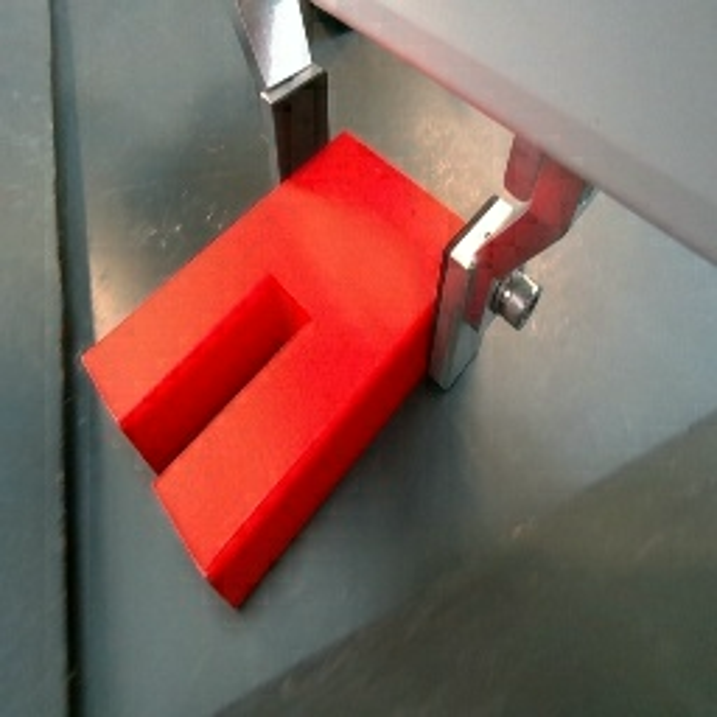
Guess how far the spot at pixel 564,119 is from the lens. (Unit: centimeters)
6.3 centimeters
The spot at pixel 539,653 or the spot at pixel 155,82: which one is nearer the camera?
the spot at pixel 539,653
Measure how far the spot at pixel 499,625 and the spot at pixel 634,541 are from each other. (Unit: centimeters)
3.2 centimeters
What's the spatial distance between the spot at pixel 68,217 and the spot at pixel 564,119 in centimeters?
19.1 centimeters
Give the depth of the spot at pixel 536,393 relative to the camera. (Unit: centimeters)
13.2 centimeters
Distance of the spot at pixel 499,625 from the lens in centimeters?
8.4 centimeters
